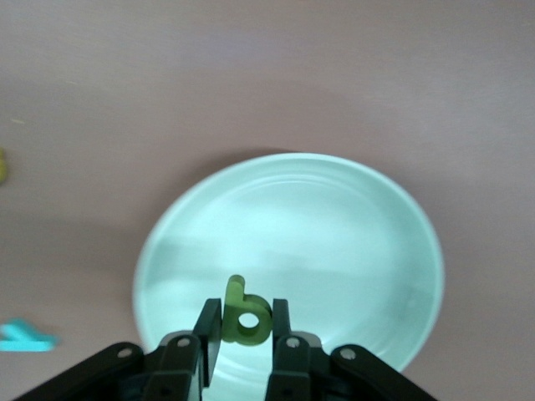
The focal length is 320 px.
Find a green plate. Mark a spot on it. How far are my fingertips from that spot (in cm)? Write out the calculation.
Where the fingertips would meet: pixel (248, 319), depth ≈ 16.4 cm
Green plate: pixel (320, 233), depth ≈ 21.9 cm
Forward = object depth - fingertip depth = 21.9 - 16.4 = 5.5 cm
Right of the fingertips ≈ 4.5 cm
Down from the fingertips ≈ -3.8 cm
Total distance = √(forward² + right² + down²) = √(5.5² + 4.5² + (-3.8)²) = 8.1 cm
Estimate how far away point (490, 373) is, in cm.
27.7
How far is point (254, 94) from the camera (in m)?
0.196
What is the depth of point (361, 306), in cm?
24.0
